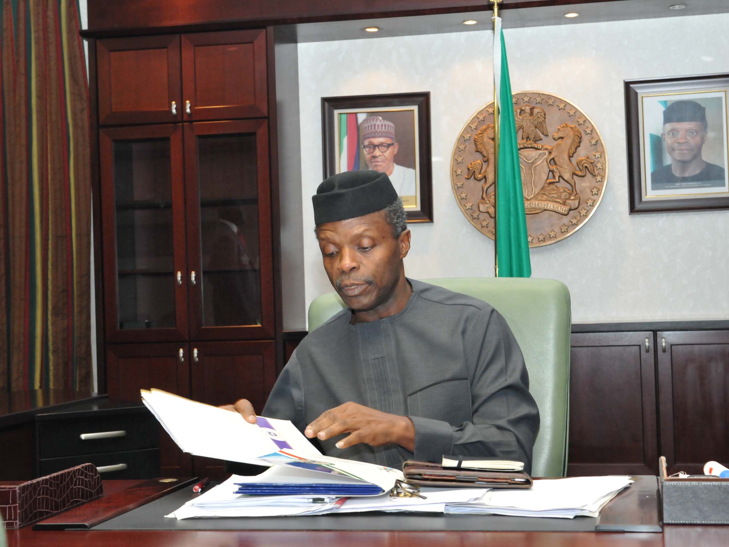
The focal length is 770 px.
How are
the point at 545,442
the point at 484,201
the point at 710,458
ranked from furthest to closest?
the point at 484,201 > the point at 710,458 > the point at 545,442

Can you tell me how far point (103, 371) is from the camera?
3.72 metres

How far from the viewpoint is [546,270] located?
3903 mm

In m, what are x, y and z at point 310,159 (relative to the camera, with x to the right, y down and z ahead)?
(-0.29, -0.60, 4.10)

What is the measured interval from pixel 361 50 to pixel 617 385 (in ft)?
6.95

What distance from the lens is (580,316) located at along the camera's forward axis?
3867mm

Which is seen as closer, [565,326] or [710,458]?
[565,326]

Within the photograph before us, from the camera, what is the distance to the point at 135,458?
7.43 feet

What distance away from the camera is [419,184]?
399cm

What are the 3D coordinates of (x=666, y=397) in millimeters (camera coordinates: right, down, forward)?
(1304, 534, 3330)

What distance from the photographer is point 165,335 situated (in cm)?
369

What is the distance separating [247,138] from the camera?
12.0 ft

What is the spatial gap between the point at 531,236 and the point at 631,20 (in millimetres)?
1179

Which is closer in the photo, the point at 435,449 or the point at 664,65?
the point at 435,449

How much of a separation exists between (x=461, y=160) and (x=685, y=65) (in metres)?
1.18

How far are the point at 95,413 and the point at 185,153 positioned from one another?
1.79 m

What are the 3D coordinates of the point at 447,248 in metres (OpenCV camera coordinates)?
(0.43, -0.13, 3.99)

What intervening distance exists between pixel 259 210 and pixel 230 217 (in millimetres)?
156

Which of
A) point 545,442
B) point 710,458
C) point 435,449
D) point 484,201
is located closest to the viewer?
point 435,449

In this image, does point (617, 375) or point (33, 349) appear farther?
point (33, 349)

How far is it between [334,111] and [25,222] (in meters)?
1.67

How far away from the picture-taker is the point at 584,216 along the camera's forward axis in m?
3.83

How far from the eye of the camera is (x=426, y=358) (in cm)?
169
